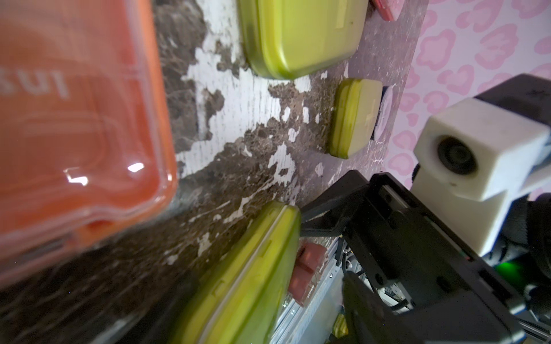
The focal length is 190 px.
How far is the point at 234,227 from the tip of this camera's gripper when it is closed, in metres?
0.03

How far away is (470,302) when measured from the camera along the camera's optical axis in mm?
94

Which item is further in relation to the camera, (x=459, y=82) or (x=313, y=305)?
(x=459, y=82)

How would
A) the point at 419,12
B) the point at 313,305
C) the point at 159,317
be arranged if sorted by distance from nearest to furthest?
the point at 159,317 < the point at 313,305 < the point at 419,12

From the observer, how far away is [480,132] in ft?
0.25

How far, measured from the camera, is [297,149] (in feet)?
0.48

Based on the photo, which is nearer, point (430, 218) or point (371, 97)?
point (430, 218)

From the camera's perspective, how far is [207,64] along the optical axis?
7.3cm

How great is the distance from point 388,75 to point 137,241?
406mm

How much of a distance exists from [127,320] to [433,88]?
2.522ft

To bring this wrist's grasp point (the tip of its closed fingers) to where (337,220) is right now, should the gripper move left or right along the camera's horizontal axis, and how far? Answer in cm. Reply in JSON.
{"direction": "right", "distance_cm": 6.2}

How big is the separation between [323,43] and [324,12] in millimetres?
11

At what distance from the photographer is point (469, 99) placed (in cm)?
8.4

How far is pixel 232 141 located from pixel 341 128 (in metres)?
0.12

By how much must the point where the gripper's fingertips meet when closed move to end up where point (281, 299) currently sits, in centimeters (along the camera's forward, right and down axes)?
(2.4, 0.7, 2.4)

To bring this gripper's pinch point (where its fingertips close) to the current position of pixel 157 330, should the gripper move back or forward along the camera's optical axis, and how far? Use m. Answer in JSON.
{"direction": "back", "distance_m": 0.035}

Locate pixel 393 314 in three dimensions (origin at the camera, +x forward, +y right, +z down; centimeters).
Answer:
(6.8, 4.4, 4.7)

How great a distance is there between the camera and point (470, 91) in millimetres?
515

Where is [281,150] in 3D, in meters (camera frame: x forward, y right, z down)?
(0.129, 0.008, -0.013)

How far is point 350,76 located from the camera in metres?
0.19

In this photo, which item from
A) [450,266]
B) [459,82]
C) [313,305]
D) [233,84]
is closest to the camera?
[233,84]

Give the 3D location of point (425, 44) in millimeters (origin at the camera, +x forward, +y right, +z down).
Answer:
(541, 441, -335)

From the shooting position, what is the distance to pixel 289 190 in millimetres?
154

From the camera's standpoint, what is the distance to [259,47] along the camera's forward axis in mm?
76

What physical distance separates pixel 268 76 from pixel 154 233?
0.257 feet

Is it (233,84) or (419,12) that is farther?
(419,12)

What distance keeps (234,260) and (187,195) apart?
0.04 m
